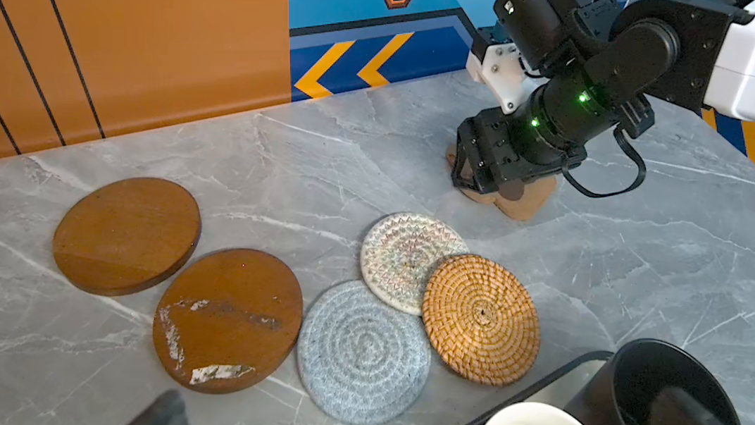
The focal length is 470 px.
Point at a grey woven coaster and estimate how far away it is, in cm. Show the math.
Pixel: (362, 342)
Opposite edges: (304, 321), (418, 395)
Span in the image = √((418 − 304)² + (395 − 321)²) = 136 px
Physical span ≈ 10.6 cm
Depth = focal length × physical span / span in the image = 470 × 10.6 / 136 = 36.6 cm
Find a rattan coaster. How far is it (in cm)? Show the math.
Pixel: (479, 313)
Opposite edges: (425, 292), (538, 349)
Span in the image = √((538 − 425)² + (349 − 292)²) = 127 px
Physical span ≈ 10.6 cm
Depth = focal length × physical span / span in the image = 470 × 10.6 / 127 = 39.2 cm
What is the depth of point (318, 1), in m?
0.53
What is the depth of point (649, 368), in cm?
32.6
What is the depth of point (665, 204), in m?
0.56
